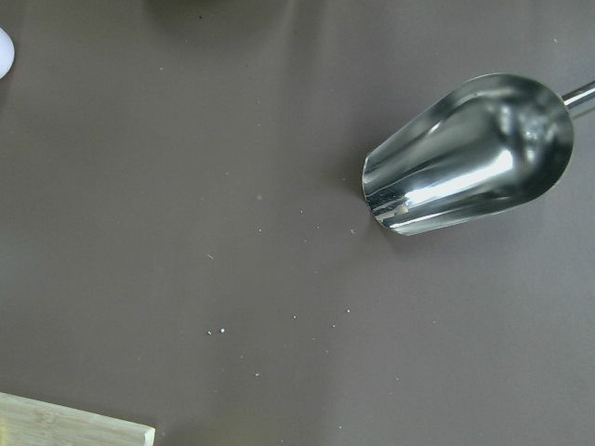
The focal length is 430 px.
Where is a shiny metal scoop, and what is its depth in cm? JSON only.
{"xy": [490, 146], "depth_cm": 31.8}
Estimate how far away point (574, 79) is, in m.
0.339
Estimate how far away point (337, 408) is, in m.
0.327
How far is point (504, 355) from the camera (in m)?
0.318
